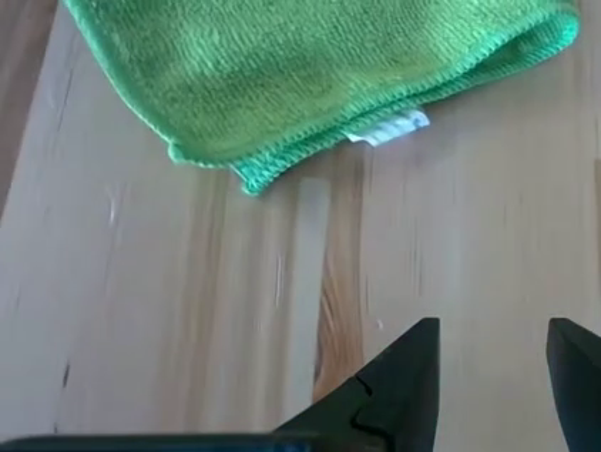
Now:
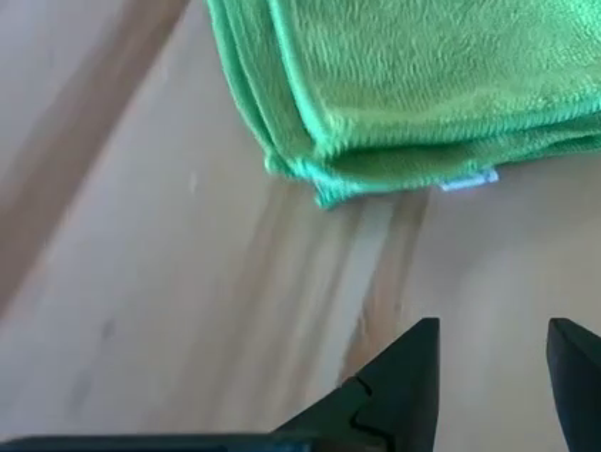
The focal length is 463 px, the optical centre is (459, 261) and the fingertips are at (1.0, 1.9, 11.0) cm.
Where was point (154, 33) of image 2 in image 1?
[26, 60]
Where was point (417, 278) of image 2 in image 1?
[372, 245]
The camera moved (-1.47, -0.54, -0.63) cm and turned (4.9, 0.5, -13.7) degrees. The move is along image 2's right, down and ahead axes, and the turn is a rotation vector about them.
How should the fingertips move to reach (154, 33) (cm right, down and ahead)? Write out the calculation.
Match in image 1: (26, 60)
Lens distortion: small
Corrected for the turn = (26, 60) rotated by (-4.9, -0.5, 13.7) degrees = (90, 11)
Disparity in x = 90 − 154 = -64 px
Pixels from centre = 90 − 459 = -369 px
Depth = (focal length × move right − pixels from centre × move ahead) ÷ disparity = (463 × (-1.47) − (-369) × (-0.63)) ÷ (-64) = (-680.61 − 232.47) ÷ (-64) = -913.08 ÷ (-64) = 14.3 cm
Right of the camera ≈ -9.6 cm
Down from the camera ≈ -7.1 cm
From the fingertips = (right, down, depth) − fingertips = (-9.6, -7.1, 14.3) − (1.0, 1.9, 11.0) = (-10.6, -9.0, 3.3) cm
If I closed now, would that point be between the fingertips? no
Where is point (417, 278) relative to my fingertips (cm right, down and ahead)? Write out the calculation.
Match in image 1: (372, 245)
Lens distortion: small
Corrected for the turn = (372, 245) rotated by (-4.9, -0.5, 13.7) degrees = (370, 264)
Disparity in x = 370 − 417 = -47 px
Pixels from centre = 370 − 459 = -89 px
Depth = (focal length × move right − pixels from centre × move ahead) ÷ disparity = (463 × (-1.47) − (-89) × (-0.63)) ÷ (-47) = (-680.61 − 56.07) ÷ (-47) = -736.68 ÷ (-47) = 15.7 cm
Right of the camera = (x − centre x) × depth ÷ focal length = (417 − 459) × 15.7 ÷ 463 = -1.4 cm
Down from the camera = (y − centre y) × depth ÷ focal length = (278 − 261) × 15.7 ÷ 463 = 0.6 cm
From the fingertips = (right, down, depth) − fingertips = (-1.4, 0.6, 15.7) − (1.0, 1.9, 11.0) = (-2.4, -1.3, 4.7) cm
If I closed now, would that point be between the fingertips? no
